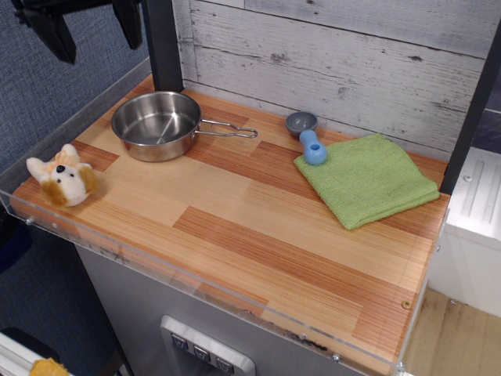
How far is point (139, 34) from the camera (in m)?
0.376
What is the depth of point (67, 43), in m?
0.383
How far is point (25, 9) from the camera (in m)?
0.348
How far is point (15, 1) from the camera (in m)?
0.348
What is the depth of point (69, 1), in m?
0.353
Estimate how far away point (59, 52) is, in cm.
37.6
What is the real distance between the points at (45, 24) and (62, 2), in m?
0.021
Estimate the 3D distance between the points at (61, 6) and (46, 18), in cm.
1.5
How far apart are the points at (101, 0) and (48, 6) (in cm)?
3.8
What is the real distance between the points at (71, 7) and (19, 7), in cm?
3.7
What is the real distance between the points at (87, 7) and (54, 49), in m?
0.044
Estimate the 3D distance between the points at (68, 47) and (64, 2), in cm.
4.0
